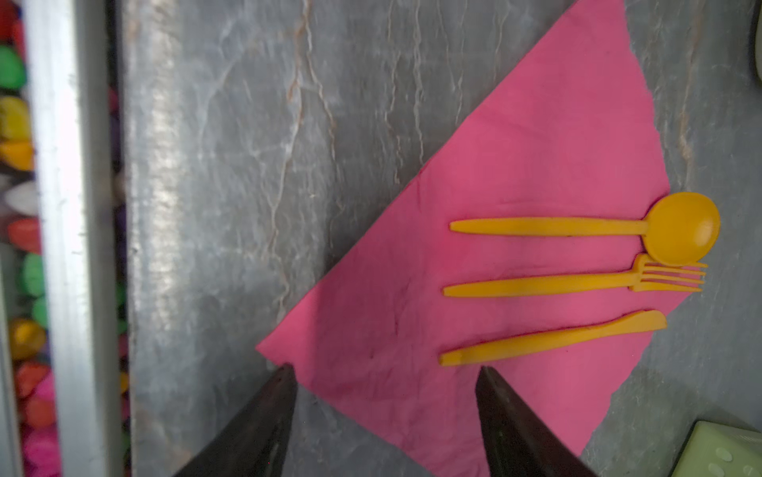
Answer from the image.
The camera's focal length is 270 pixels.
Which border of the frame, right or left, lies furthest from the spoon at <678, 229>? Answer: Left
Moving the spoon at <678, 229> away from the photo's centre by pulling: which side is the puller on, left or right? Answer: Right
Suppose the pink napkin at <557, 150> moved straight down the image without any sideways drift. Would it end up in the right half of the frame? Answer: Yes
